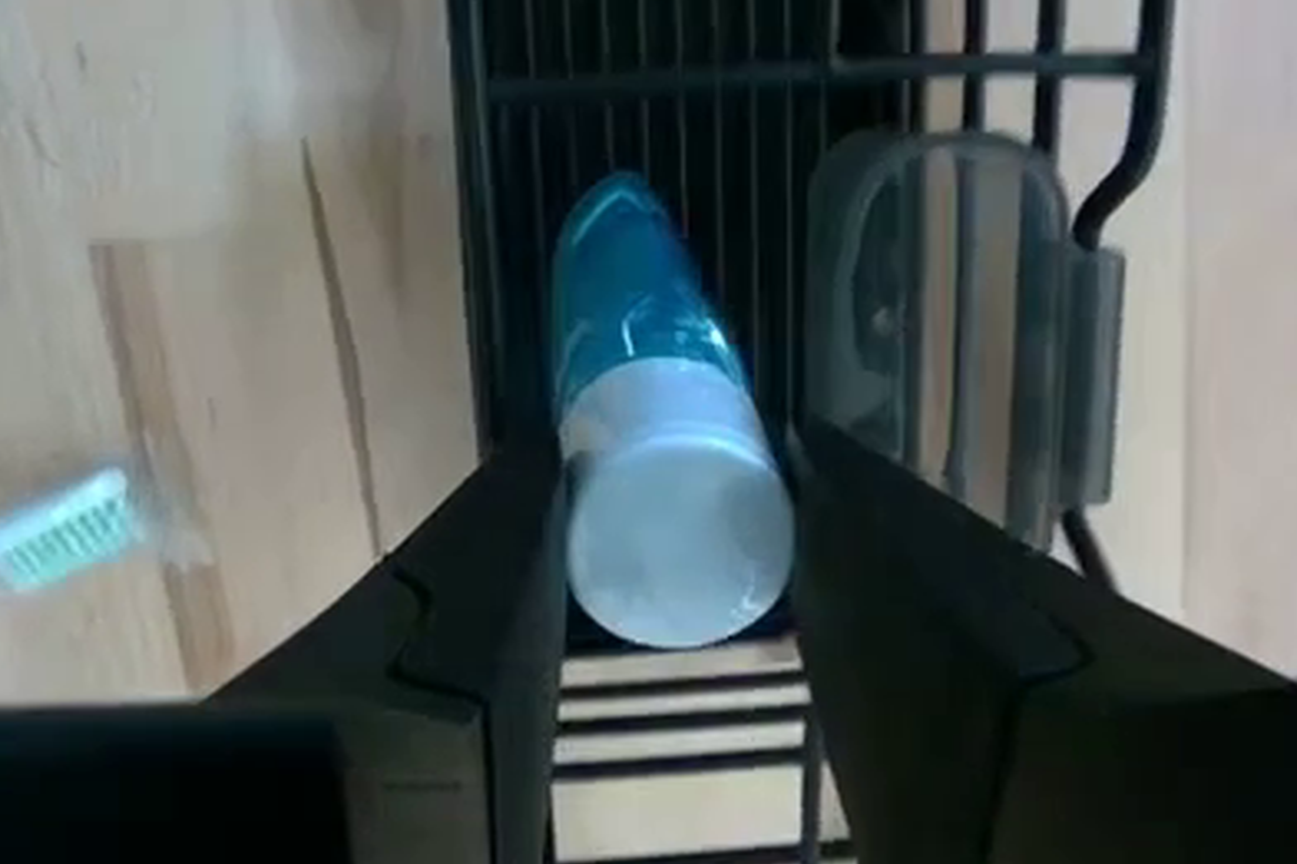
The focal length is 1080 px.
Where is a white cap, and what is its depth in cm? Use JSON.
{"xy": [656, 425], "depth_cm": 9.8}
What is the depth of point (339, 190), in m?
0.212
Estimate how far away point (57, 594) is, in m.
0.223
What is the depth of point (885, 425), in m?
0.146
